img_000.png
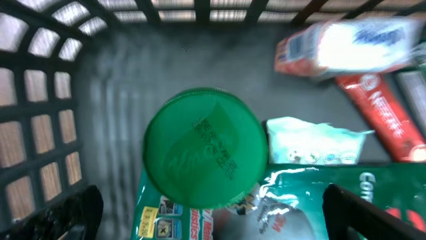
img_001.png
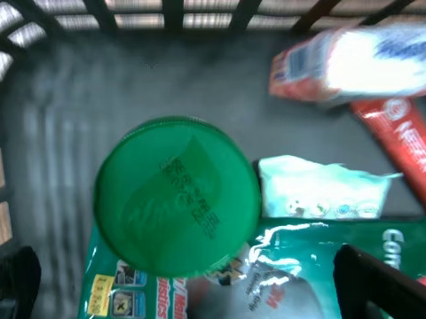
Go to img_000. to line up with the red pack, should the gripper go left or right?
right

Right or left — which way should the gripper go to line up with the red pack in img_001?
right

